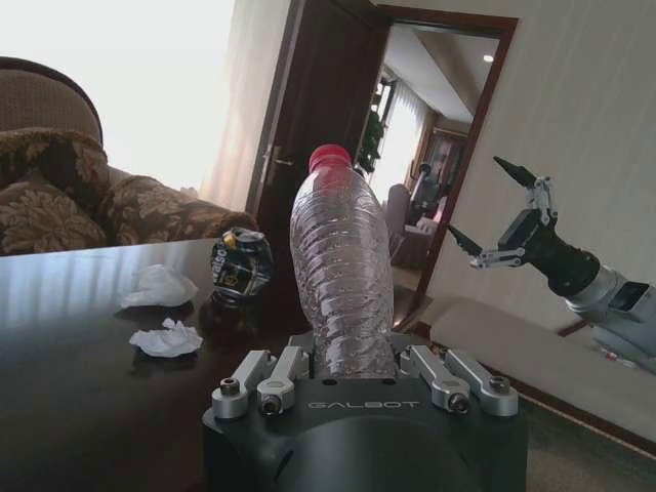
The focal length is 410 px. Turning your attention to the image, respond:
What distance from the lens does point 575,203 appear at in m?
2.33

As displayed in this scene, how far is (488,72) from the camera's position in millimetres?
2502

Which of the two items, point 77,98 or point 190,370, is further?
point 77,98

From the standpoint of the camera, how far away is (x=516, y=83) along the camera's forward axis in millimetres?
2390

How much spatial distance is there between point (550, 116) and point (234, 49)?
1905mm

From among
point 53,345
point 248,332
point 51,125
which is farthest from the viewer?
point 51,125

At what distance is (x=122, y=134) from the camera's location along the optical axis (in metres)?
2.58

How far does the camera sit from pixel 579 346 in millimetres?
2291

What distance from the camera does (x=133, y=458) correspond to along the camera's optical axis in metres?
0.29

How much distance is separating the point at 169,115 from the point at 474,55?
2112 mm

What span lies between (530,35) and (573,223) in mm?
1125

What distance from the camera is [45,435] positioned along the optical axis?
290 millimetres

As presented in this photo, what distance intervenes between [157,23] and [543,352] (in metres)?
2.98

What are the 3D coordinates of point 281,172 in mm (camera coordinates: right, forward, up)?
(-290, 2433, 470)

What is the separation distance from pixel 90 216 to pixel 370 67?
2.02m

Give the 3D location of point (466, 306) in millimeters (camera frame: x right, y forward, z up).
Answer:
(853, 2509, -349)

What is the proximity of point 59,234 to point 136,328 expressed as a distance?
3.630 feet

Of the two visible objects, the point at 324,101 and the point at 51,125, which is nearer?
the point at 51,125

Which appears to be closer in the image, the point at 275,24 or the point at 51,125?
the point at 51,125

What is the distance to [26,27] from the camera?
6.465ft

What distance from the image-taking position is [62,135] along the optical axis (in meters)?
1.45

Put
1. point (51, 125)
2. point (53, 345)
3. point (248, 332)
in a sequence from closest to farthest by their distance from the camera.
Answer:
1. point (53, 345)
2. point (248, 332)
3. point (51, 125)

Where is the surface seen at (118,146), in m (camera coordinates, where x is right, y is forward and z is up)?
(-1.358, 2.583, 0.674)
